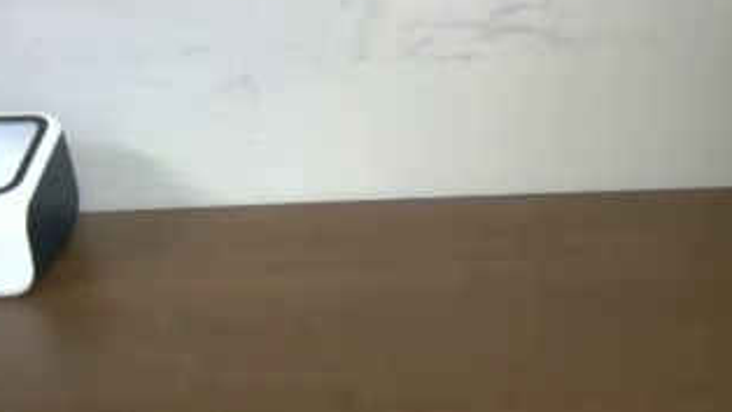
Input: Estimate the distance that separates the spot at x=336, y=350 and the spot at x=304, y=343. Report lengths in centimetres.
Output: roughly 2.1 cm
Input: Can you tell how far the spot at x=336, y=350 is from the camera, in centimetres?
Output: roughly 43.9 cm
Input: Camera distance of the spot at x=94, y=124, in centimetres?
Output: roughly 62.1 cm
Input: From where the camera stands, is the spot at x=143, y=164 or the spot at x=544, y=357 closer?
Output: the spot at x=544, y=357
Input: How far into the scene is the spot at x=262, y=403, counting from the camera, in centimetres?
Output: roughly 39.6 cm
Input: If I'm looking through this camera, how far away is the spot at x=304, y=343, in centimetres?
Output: roughly 44.7 cm
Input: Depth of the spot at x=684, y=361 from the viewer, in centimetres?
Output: roughly 40.8 cm
